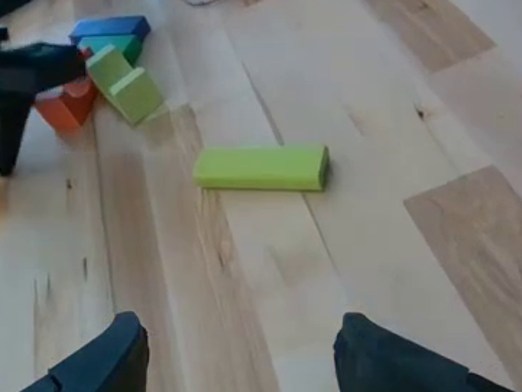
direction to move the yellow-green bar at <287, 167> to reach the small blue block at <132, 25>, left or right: left
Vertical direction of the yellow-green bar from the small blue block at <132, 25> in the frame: down
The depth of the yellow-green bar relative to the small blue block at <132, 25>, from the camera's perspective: closer.
